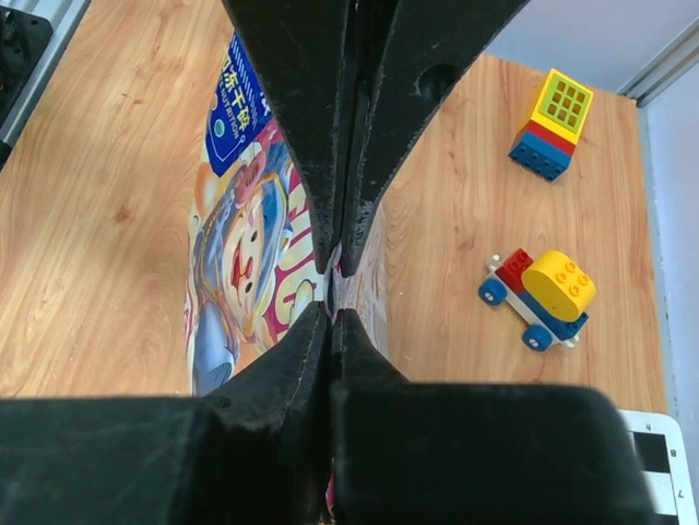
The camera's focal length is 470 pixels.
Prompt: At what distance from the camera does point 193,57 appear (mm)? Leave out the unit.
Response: 524

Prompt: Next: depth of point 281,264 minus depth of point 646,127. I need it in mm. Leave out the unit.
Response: -469

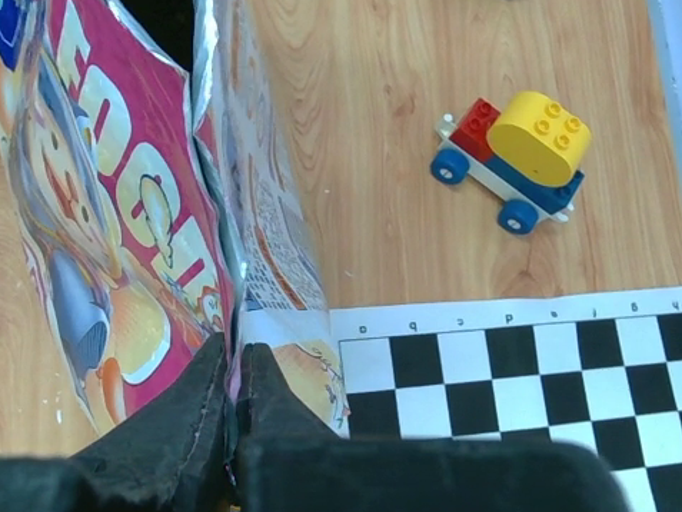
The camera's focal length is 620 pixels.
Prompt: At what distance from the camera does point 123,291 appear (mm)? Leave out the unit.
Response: 201

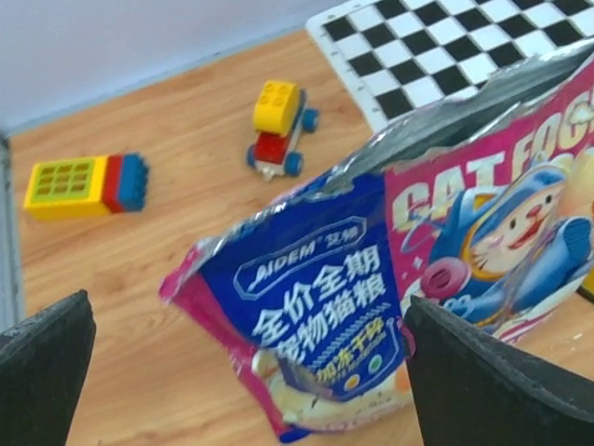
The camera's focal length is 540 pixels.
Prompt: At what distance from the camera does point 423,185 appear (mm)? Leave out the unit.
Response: 277

